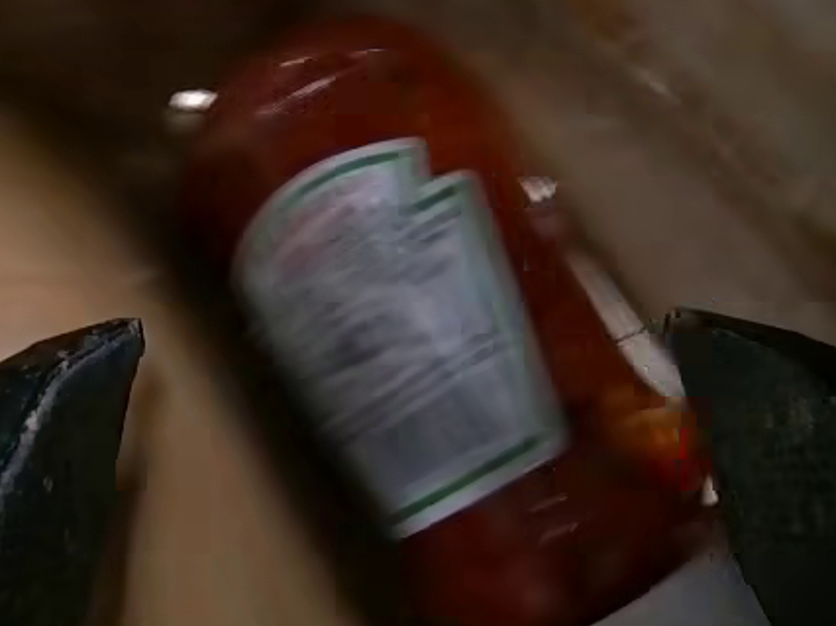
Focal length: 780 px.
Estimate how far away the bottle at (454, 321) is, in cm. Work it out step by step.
Real span ≈ 4.7 cm
Edge pixels: (309, 407), (565, 257)
Span in pixels = √((565 − 309)² + (407 − 257)²) = 297 px
Depth = focal length × real span / span in pixels = 780 × 4.7 / 297 = 12.3 cm
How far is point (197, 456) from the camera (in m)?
0.113
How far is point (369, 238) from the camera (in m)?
0.118
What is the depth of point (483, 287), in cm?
11.5
